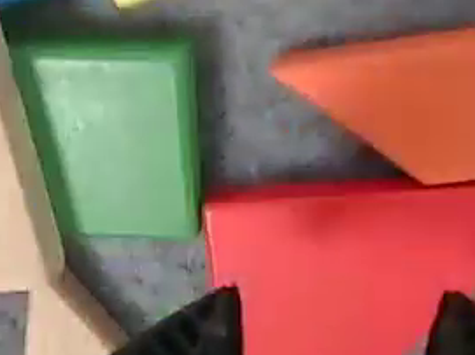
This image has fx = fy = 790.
A straight line from the red triangle at pixel (342,268) to the green square at pixel (107,100) would be five centimetres long.
The estimated width of the green square is three centimetres.
